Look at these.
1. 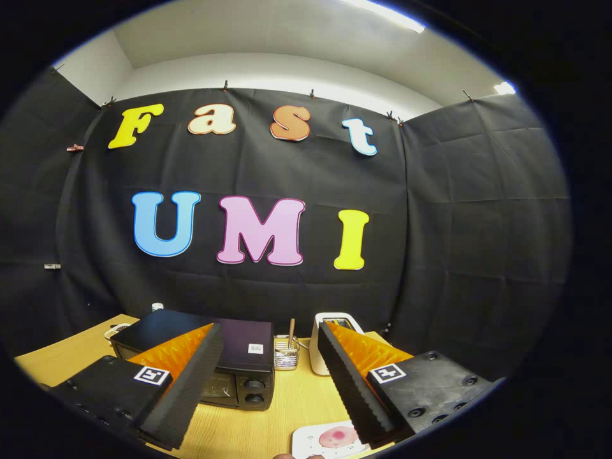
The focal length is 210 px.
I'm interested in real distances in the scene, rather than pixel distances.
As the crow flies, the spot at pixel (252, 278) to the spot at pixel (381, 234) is 665 millimetres.
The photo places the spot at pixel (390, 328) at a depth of 1026 millimetres.
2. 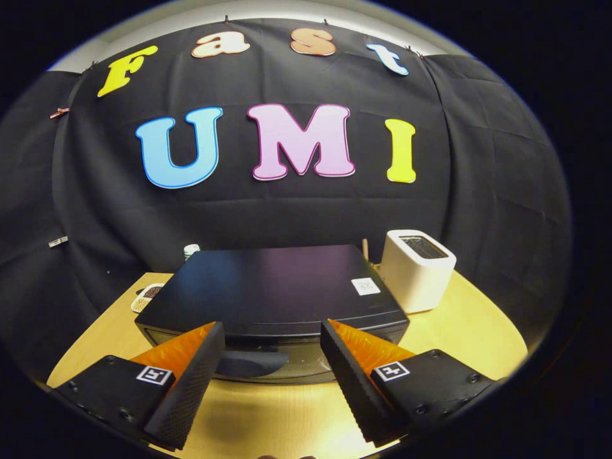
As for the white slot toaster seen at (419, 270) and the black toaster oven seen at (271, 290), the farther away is the white slot toaster.
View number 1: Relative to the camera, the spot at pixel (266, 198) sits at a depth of 875 millimetres.
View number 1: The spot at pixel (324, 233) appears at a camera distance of 931 millimetres.
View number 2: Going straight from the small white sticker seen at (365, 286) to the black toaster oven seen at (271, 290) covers 122 millimetres.
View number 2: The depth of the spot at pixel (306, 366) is 207 millimetres.
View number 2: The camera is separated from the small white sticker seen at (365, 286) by 256 millimetres.
